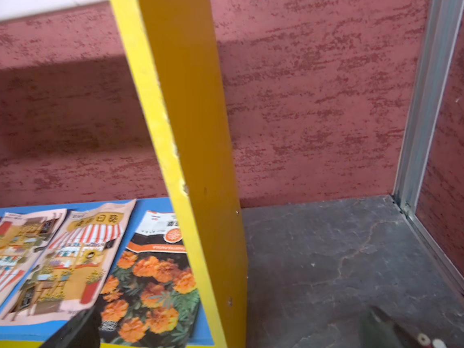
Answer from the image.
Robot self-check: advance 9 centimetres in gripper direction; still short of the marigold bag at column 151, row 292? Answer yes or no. yes
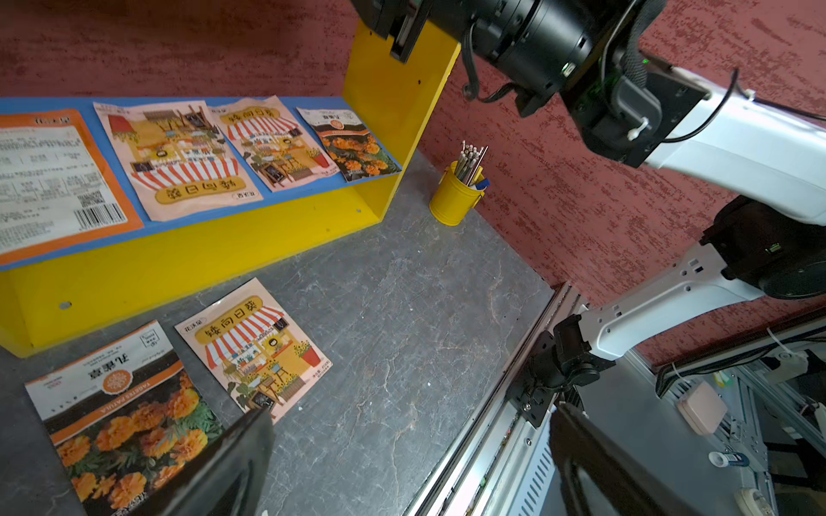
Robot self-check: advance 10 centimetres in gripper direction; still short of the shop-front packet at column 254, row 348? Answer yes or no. yes
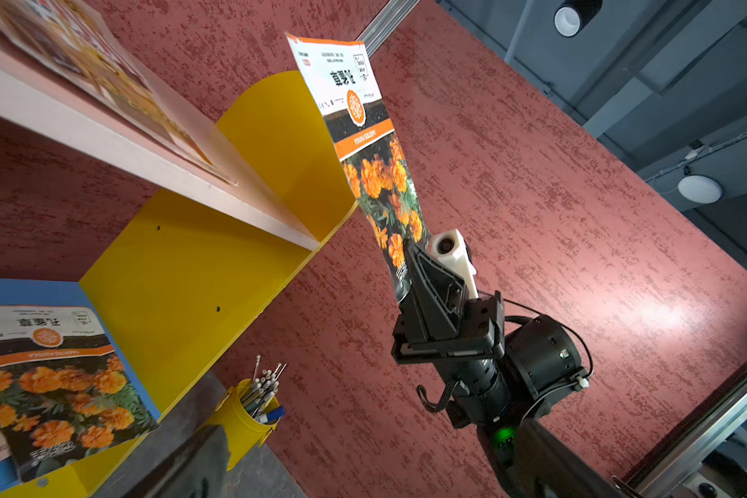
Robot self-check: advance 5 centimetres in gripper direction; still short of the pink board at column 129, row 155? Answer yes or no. yes
